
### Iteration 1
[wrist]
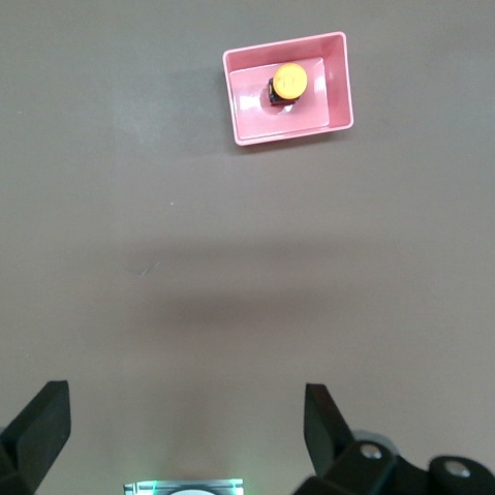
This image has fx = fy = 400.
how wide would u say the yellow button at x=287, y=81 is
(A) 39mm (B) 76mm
(A) 39mm

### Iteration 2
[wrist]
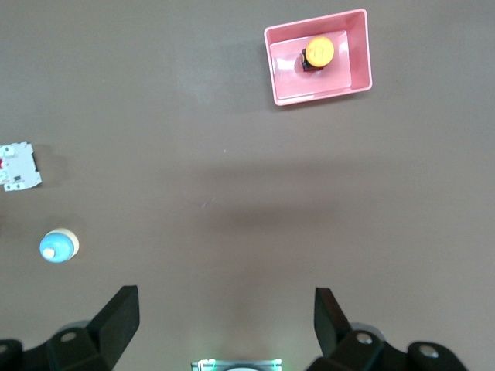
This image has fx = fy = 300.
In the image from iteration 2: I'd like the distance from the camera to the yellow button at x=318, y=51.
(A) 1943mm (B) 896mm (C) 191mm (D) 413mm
(D) 413mm
